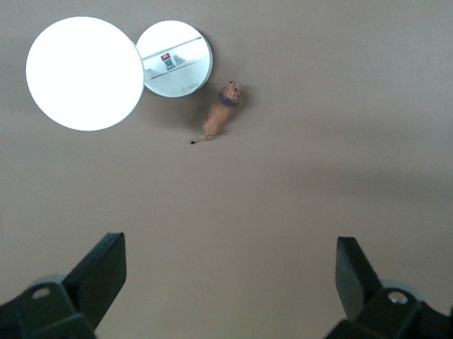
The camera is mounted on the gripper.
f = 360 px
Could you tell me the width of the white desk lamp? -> approximately 9.5 centimeters
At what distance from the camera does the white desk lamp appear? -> approximately 37.0 centimeters
